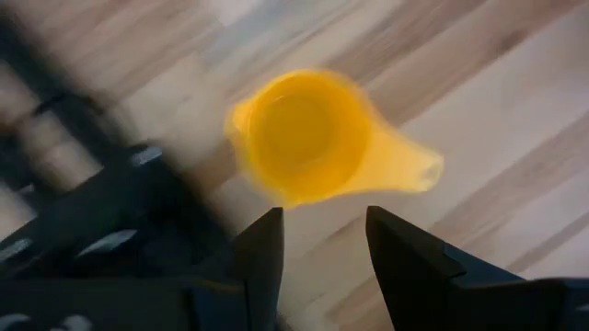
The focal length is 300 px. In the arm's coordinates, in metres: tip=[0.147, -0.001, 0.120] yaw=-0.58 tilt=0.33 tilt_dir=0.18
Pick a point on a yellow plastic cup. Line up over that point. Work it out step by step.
Yellow plastic cup: pixel (319, 150)
Spot straight below the gripper: (283, 183)
Error right in the image ≈ 0.035 m
Error up in the image ≈ 0.018 m
Image right, in the arm's axes = (cos(yaw), sin(yaw)) = (cos(-0.58), sin(-0.58)) = (0.836, -0.548)
Image up, in the arm's axes = (-sin(yaw), cos(yaw)) = (0.548, 0.836)
Move = error right × image right + error up × image up = 0.035 × (0.836, -0.548) + 0.018 × (0.548, 0.836) = (0.039, -0.004) m
Goal = tip + move = (0.147, -0.001) + (0.039, -0.004) = (0.186, -0.005) m
Distance to move = √(0.039² + (-0.004)²) = 0.039 m
Lined up already (within 0.02 m)? 0.039 ≥ 0.02, so no
